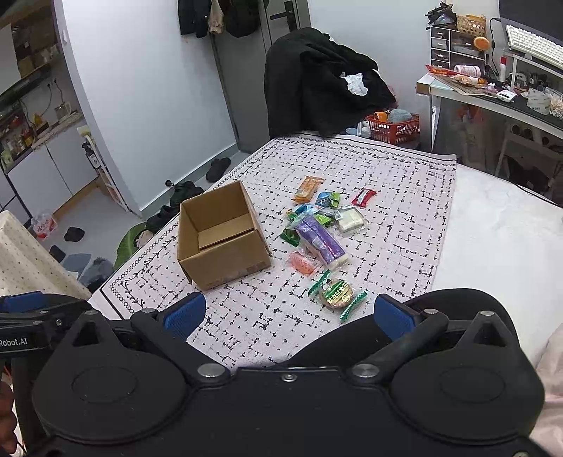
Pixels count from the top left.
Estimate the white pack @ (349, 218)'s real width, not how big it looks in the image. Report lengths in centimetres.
Roughly 6.0 cm.

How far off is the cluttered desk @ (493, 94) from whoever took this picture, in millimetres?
Its depth is about 490 mm.

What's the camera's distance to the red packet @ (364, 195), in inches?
Maybe 23.4 in.

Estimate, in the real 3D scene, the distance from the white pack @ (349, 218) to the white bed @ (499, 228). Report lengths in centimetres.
My estimate is 37.3 cm.

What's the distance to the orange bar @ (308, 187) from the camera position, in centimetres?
Depth: 65.5 cm.

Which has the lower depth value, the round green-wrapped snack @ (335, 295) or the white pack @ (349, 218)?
The round green-wrapped snack is closer.

